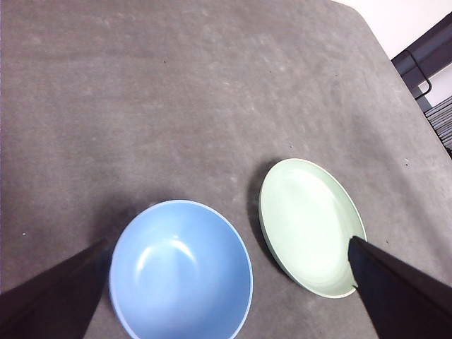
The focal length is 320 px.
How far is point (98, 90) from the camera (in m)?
0.382
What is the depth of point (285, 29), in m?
0.712
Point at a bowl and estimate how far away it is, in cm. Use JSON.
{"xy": [180, 270], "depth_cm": 33.5}
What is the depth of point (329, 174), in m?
0.512
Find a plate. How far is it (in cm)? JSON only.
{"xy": [312, 224], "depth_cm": 47.2}
